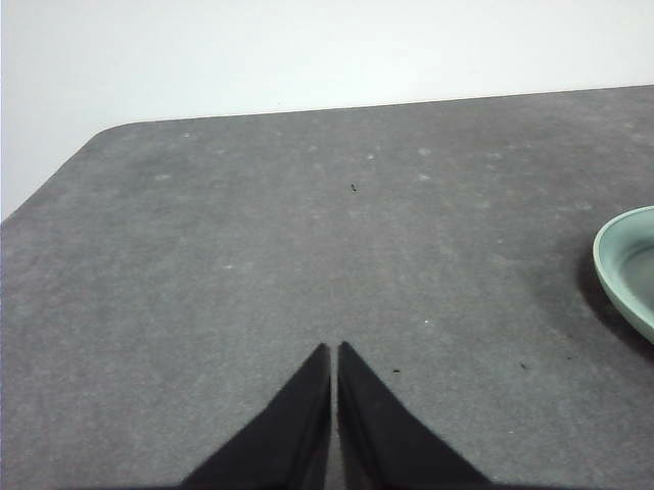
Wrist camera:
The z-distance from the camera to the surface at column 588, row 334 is 28.5 cm.
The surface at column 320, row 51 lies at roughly 65.0 cm from the camera.
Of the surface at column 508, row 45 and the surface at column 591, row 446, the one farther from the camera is the surface at column 508, row 45.
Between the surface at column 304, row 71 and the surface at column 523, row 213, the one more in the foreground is the surface at column 523, row 213.
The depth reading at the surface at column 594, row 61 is 69.0 cm.
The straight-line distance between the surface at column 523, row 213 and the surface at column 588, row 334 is 15.1 cm.
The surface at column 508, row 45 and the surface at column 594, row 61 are 13.9 cm apart.
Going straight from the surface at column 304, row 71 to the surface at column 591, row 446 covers 58.2 cm.
